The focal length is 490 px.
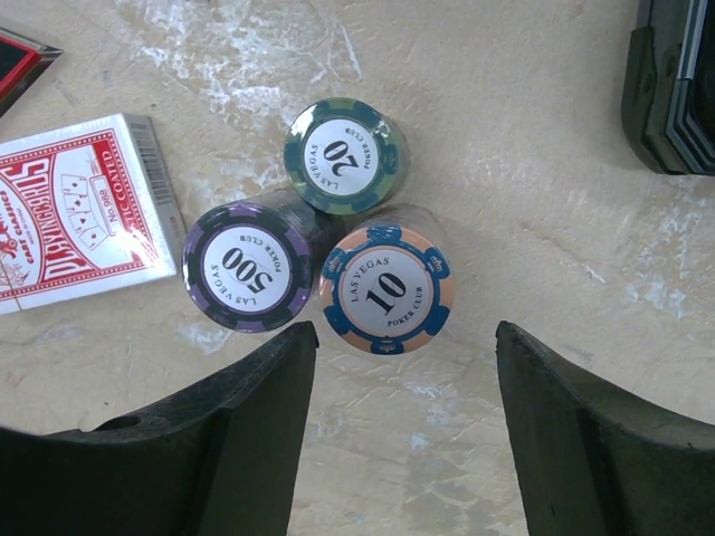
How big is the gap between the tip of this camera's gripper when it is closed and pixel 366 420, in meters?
0.094

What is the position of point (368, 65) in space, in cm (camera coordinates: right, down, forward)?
(0.5, -8.0, 19.3)

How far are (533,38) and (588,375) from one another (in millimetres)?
142

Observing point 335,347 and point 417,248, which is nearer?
point 417,248

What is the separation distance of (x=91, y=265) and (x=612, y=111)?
0.220 m

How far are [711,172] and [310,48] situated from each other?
150mm

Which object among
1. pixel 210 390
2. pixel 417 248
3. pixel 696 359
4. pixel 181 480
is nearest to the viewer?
pixel 181 480

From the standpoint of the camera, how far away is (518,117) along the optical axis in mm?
189

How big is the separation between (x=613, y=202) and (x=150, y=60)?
19.8 cm

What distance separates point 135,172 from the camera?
7.75 inches

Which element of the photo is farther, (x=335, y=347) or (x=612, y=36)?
(x=335, y=347)

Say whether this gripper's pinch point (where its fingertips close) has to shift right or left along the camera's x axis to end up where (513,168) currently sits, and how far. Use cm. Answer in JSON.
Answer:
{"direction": "right", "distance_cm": 5.0}

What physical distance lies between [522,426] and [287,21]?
170 millimetres

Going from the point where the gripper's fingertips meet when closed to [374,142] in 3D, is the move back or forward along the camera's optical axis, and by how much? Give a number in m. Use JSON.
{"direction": "forward", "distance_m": 0.020}

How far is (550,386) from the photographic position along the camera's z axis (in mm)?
90

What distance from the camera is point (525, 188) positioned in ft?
0.639

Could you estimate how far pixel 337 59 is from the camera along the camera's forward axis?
19.4 centimetres

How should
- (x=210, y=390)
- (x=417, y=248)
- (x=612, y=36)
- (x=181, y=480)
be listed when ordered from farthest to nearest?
(x=612, y=36) → (x=417, y=248) → (x=210, y=390) → (x=181, y=480)

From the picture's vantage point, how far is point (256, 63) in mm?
199

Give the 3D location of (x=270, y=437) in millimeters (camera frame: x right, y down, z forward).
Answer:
(-18, 35, 103)

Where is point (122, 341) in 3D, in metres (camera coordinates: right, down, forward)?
(-0.108, 0.034, 0.236)

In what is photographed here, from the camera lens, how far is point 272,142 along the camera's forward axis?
0.674 ft

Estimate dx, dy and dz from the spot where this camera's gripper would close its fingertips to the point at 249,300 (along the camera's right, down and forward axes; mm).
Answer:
(-46, -18, 3)

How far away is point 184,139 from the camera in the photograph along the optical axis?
210 millimetres

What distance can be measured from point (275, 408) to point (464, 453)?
0.495ft

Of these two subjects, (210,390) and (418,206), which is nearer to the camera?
(210,390)

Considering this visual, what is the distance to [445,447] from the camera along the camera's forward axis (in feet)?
0.746
